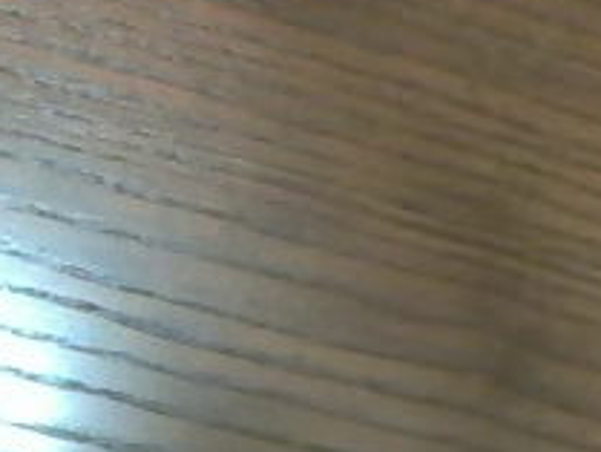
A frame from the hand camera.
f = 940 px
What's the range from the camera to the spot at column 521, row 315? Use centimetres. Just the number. 23.4
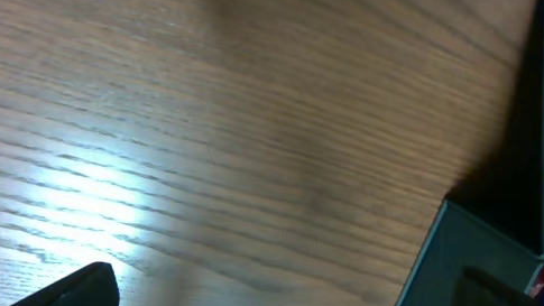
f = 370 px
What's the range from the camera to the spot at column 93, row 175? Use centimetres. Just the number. 21.1
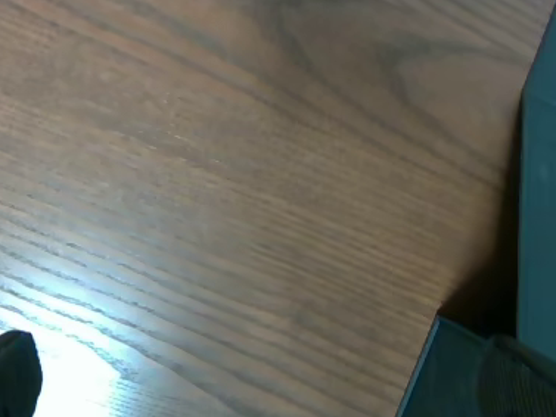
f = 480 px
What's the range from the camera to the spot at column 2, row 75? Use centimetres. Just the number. 27.6
